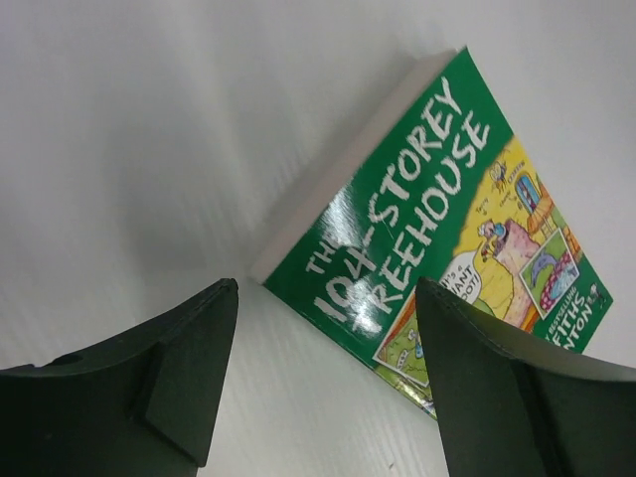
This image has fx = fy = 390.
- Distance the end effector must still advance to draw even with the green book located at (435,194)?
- 43 mm.
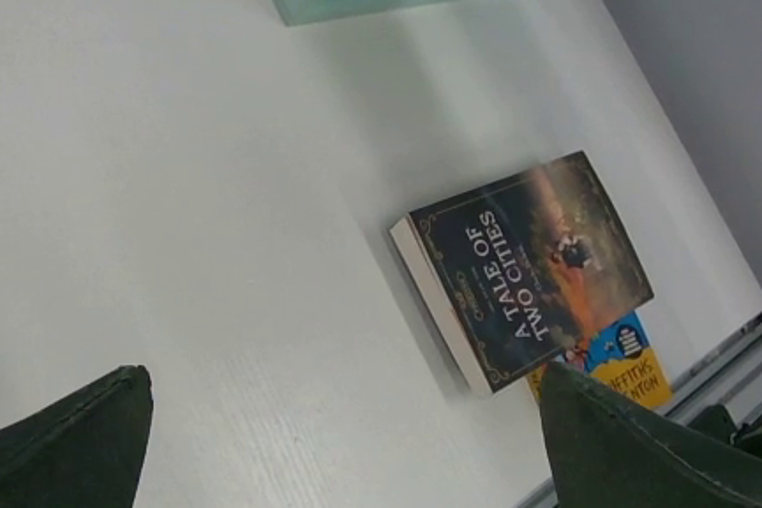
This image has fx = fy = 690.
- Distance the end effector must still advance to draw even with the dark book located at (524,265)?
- 288 mm.
